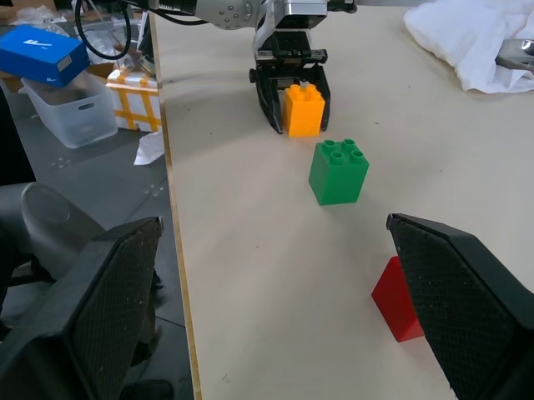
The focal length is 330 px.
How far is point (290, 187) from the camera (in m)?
0.273
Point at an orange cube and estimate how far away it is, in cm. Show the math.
Pixel: (304, 102)
Edges: (304, 87), (304, 136)
Span in the image = 136 - 87 = 49 px
Physical span ≈ 4.7 cm
Distance = focal length · physical span / span in the image = 330 · 4.7 / 49 = 31.7 cm
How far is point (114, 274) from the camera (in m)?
0.069
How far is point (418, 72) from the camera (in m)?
0.483
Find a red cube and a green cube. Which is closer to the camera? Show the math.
Red cube: pixel (405, 324), depth ≈ 17.2 cm
Green cube: pixel (340, 167), depth ≈ 23.6 cm
Depths: 17.2 < 23.6
Closer: red cube
